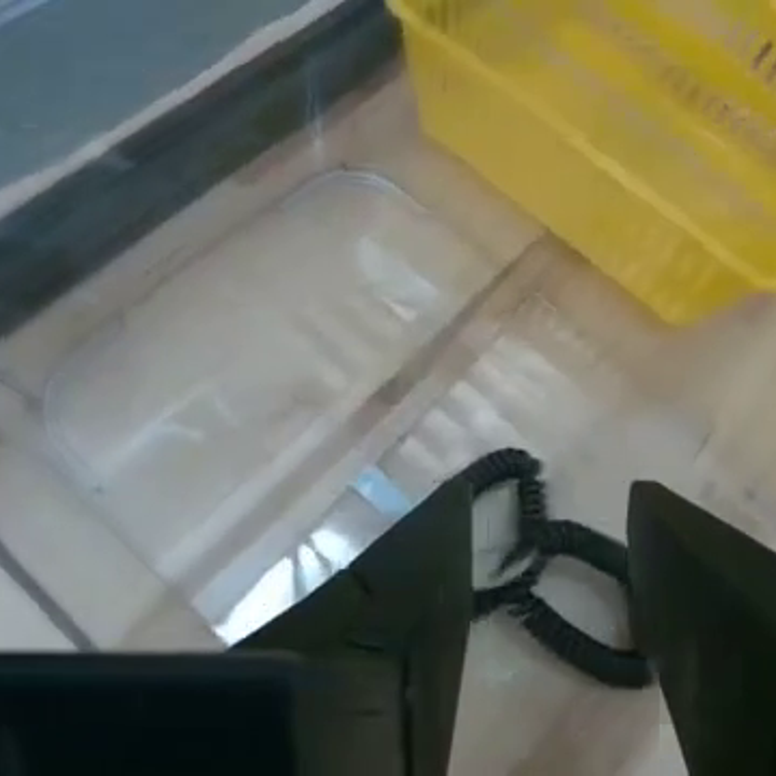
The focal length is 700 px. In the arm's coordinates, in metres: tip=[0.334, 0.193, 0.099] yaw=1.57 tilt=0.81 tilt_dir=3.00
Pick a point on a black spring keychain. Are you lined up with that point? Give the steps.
Black spring keychain: at (539, 565)
Going straight down, the gripper lands at: (477, 618)
Offset right in the image ≈ 0.018 m
Offset up in the image ≈ 0.013 m
Image right, in the arm's axes = (cos(yaw), sin(yaw)) = (cos(1.57), sin(1.57)) = (0.001, 1.000)
Image up, in the arm's axes = (-sin(yaw), cos(yaw)) = (-1.000, 0.001)
Move = offset right * image right + offset up * image up = 0.018 * (0.001, 1.000) + 0.013 * (-1.000, 0.001) = (-0.013, 0.018) m
New position = tip + move = (0.334, 0.193) + (-0.013, 0.018) = (0.321, 0.211) m
Length of the move = sqrt((-0.013)^2 + 0.018^2) = 0.022 m
Lined up (within 0.02 m)? 0.022 >= 0.02, so no
